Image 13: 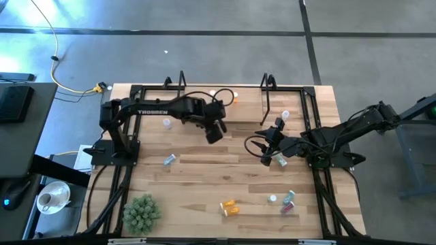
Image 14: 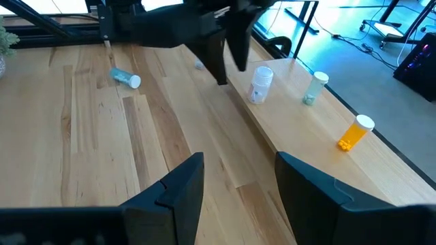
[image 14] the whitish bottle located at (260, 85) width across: 4 cm.
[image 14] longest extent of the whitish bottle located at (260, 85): 7 cm.
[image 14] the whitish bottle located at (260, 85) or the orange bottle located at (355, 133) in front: The orange bottle.
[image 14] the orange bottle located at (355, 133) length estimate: 7 cm.
